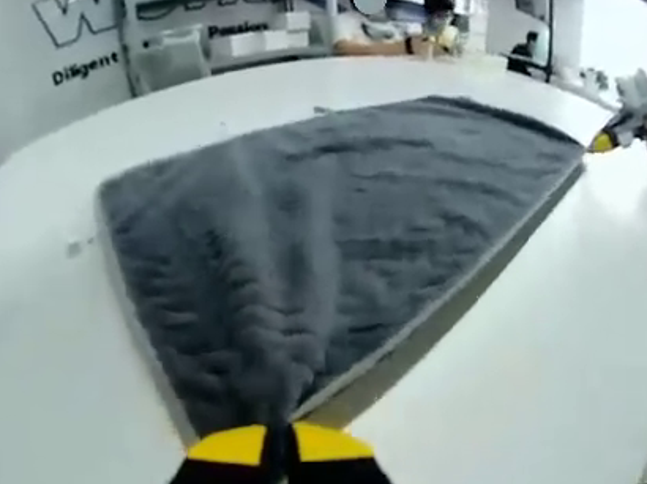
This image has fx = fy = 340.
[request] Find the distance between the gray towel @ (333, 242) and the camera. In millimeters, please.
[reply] ~211 mm
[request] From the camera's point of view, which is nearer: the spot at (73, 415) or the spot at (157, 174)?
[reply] The spot at (73, 415)
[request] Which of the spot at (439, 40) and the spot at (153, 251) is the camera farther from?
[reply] The spot at (439, 40)
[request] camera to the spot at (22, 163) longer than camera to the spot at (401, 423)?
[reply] Yes
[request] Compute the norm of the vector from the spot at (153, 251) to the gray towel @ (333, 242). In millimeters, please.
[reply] ~120 mm
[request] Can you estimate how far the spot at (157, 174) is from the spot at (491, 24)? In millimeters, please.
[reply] ~6068 mm
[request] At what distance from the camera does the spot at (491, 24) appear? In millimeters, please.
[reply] ~4119 mm
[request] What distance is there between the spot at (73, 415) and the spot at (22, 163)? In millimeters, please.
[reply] ~726 mm
